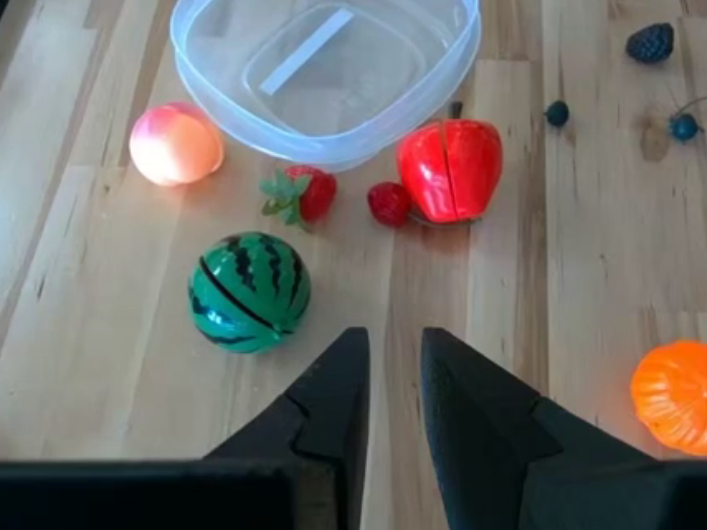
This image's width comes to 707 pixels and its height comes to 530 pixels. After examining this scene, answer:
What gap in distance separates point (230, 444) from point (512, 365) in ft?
0.80

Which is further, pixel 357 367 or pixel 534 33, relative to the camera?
pixel 534 33

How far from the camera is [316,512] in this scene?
43mm

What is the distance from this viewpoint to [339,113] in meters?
0.35

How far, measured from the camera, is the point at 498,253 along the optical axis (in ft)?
1.00

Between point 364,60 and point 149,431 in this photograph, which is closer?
point 149,431

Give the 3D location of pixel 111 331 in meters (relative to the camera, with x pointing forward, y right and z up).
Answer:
(0.309, -0.140, -0.038)

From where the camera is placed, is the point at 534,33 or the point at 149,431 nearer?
the point at 149,431

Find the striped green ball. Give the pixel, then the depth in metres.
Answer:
(250,291), 0.250 metres

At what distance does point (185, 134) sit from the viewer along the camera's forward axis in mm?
310

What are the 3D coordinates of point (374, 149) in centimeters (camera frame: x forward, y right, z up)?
(33.7, 1.3, 7.3)

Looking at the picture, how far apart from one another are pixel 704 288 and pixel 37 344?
377 mm

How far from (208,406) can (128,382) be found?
0.163 feet

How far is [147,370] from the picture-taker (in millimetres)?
298

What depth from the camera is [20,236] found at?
1.106 feet

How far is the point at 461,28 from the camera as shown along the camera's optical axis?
1.201 feet

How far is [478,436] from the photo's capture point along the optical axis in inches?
2.86

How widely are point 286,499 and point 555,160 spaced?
12.82 inches
